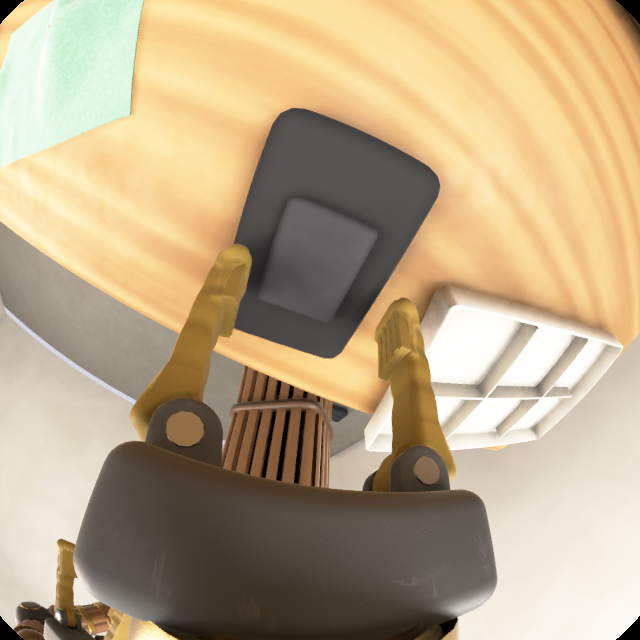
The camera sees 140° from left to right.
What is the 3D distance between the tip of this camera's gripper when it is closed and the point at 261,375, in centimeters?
61.6

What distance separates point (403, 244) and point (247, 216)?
80 millimetres

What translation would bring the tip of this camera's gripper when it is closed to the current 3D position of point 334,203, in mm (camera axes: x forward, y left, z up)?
(-22, -8, 41)

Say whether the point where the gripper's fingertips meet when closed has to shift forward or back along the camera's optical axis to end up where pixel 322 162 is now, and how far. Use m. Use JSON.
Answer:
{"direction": "back", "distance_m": 0.033}

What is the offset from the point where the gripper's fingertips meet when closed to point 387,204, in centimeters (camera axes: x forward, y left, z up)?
(-2.3, -3.2, 4.1)

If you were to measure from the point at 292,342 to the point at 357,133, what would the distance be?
0.412ft

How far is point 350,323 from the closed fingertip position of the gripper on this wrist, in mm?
32

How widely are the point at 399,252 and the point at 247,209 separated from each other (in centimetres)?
8.0

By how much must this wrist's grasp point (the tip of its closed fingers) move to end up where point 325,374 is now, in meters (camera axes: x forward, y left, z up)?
(0.092, -0.006, -0.061)

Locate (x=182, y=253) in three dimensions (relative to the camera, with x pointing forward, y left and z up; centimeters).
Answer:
(16.0, 9.5, 4.6)

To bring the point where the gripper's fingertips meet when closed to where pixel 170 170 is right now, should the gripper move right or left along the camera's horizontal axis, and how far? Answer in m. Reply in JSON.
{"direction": "left", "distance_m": 0.091}

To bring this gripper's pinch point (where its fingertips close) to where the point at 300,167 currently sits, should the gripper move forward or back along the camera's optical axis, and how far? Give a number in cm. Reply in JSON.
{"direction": "back", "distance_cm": 3.2}

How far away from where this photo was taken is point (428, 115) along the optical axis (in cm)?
10.3

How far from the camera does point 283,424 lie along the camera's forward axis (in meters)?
0.567

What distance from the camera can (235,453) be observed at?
0.527 meters

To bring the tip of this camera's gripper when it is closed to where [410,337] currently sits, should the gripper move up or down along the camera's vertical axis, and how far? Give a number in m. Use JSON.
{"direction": "down", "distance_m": 0.021}

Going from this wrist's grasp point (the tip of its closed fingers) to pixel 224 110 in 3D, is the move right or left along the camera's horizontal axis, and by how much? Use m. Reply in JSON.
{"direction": "left", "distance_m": 0.051}

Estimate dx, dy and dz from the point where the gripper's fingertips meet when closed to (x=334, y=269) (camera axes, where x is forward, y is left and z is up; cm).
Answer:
(-0.9, -0.8, 1.2)

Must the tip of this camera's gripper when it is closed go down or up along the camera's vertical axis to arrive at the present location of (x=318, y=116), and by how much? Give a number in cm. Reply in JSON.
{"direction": "up", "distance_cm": 7.8}

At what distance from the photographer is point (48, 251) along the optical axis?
152mm
